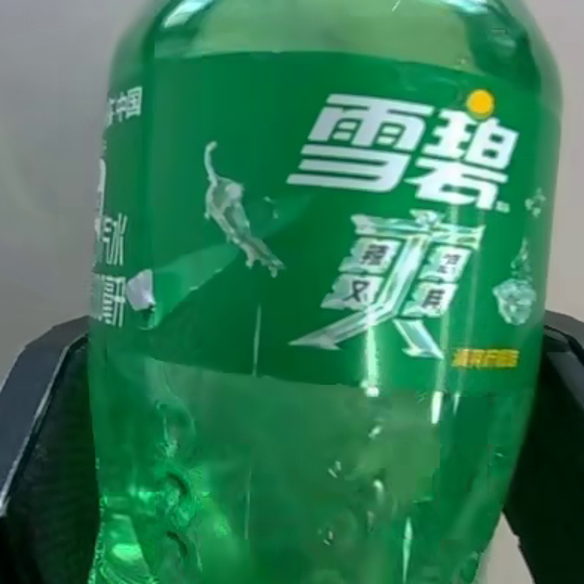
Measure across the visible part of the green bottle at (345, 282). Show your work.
Actual size ≈ 5.4 cm
Edges: (94, 266), (545, 296)
Size in pixels = √((545 − 94)² + (296 − 266)²) = 452 px
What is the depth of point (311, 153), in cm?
6.2
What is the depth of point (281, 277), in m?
0.062
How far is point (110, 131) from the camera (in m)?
0.073
